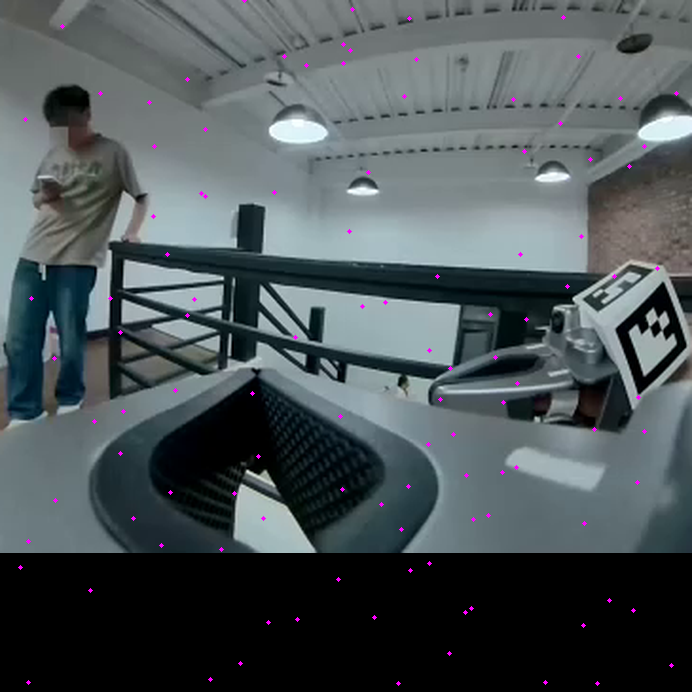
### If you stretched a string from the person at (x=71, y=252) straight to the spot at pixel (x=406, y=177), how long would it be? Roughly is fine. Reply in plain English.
Roughly 16 ft in a straight line.

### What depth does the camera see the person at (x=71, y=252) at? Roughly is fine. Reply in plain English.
The depth is 3 ft.

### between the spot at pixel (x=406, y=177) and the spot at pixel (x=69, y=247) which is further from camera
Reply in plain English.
Farther: the spot at pixel (x=406, y=177)

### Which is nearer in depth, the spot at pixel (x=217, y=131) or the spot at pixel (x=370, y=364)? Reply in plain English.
The spot at pixel (x=370, y=364) is closer.

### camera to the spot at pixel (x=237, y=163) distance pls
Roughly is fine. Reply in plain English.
It's roughly 10 ft from the lens.

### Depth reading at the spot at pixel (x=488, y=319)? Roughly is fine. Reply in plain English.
It's 17 ft away.

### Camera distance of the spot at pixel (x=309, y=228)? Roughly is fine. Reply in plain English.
About 18 ft from the camera.

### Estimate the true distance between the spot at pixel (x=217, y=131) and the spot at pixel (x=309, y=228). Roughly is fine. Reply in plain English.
Looks like 9 ft.

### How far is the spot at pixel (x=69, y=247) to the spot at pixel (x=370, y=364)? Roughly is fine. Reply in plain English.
About 4 ft, straight-line.

